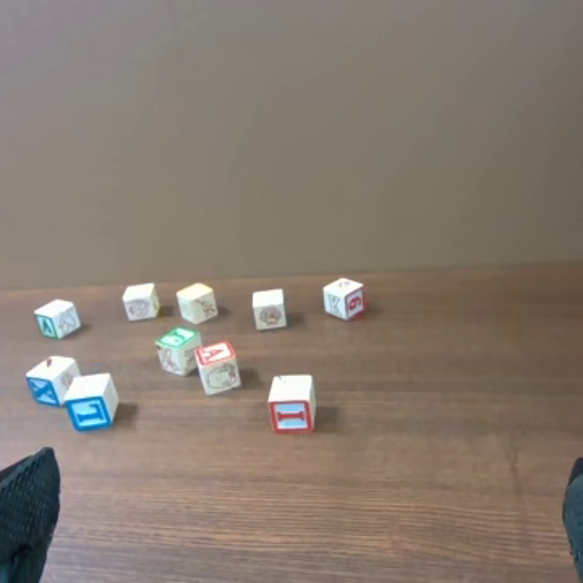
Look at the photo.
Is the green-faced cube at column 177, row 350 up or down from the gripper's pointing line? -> down
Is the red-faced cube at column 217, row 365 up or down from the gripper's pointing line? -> down
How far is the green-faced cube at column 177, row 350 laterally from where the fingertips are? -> 12.0 cm to the left
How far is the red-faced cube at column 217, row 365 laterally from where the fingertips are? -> 7.9 cm to the left
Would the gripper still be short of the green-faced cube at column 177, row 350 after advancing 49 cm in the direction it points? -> no
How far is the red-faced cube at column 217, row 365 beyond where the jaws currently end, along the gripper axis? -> 29.3 cm
